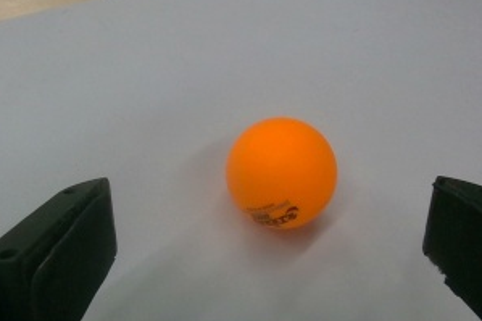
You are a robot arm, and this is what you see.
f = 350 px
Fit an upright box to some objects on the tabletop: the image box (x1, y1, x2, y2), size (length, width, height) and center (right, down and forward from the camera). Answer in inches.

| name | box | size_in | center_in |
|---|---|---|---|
| orange ping pong ball | [226, 118, 337, 229] | [1.4, 1.2, 1.5] | [0.5, 0.4, 4.9] |

